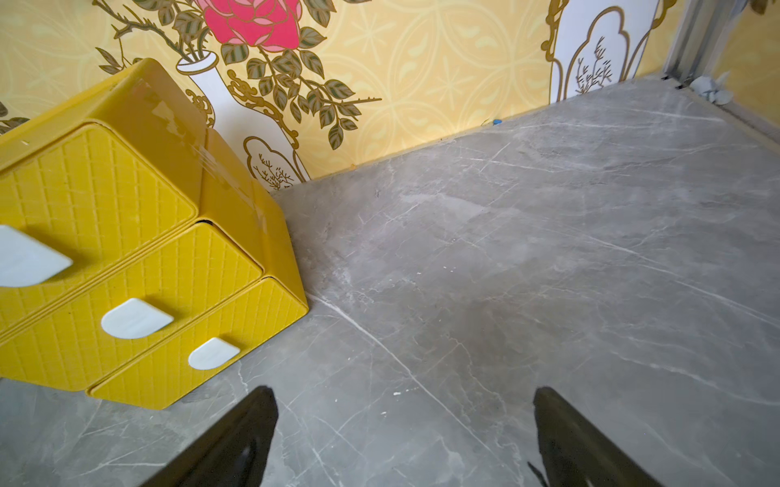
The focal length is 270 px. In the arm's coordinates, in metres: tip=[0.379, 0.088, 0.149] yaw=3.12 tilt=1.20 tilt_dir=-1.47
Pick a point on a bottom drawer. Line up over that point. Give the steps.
Bottom drawer: at (158, 378)
Spot straight below the gripper: (460, 455)
Error right in the image ≈ -0.281 m
Error up in the image ≈ 0.060 m
Image right, in the arm's axes = (cos(yaw), sin(yaw)) = (cos(3.12), sin(3.12)) = (-1.000, 0.022)
Image up, in the arm's axes = (-sin(yaw), cos(yaw)) = (-0.022, -1.000)
Move = error right * image right + error up * image up = -0.281 * (-1.000, 0.022) + 0.060 * (-0.022, -1.000) = (0.280, -0.066) m
Goal = tip + move = (0.379, 0.088) + (0.280, -0.066) = (0.659, 0.022) m
Distance to move = sqrt(0.280^2 + (-0.066)^2) = 0.288 m
Lined up already (within 0.02 m)? 0.288 >= 0.02, so no
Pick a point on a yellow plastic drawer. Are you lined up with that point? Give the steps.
Yellow plastic drawer: at (193, 261)
Spot straight below the gripper: (460, 455)
Error right in the image ≈ -0.180 m
Error up in the image ≈ 0.111 m
Image right, in the arm's axes = (cos(yaw), sin(yaw)) = (cos(3.12), sin(3.12)) = (-1.000, 0.022)
Image up, in the arm's axes = (-sin(yaw), cos(yaw)) = (-0.022, -1.000)
Move = error right * image right + error up * image up = -0.180 * (-1.000, 0.022) + 0.111 * (-0.022, -1.000) = (0.178, -0.115) m
Goal = tip + move = (0.379, 0.088) + (0.178, -0.115) = (0.557, -0.027) m
Distance to move = sqrt(0.178^2 + (-0.115)^2) = 0.212 m
Lined up (within 0.02 m)? 0.212 >= 0.02, so no
